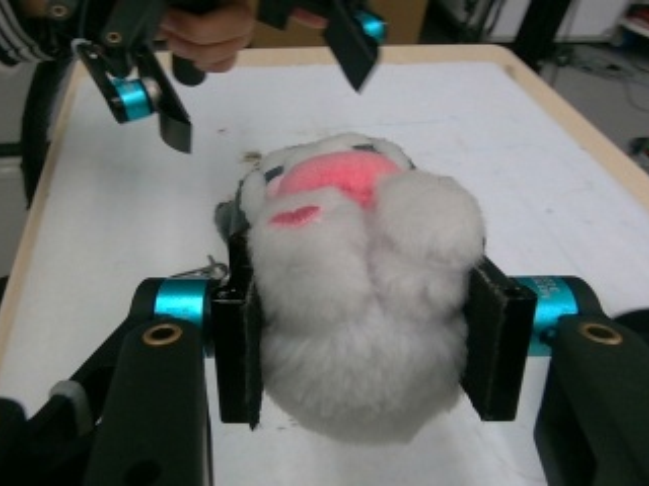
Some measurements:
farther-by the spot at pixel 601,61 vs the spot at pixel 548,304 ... 85 inches
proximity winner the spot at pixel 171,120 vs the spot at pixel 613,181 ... the spot at pixel 171,120
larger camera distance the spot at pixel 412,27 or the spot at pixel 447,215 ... the spot at pixel 412,27
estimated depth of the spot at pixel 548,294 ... 3 inches
